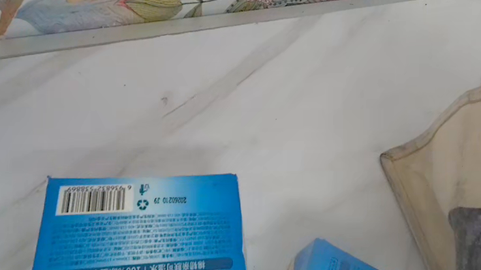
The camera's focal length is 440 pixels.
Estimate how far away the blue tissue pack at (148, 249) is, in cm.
26.7
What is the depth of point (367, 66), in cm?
56.0
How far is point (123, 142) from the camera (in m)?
0.40
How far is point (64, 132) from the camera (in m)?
0.39
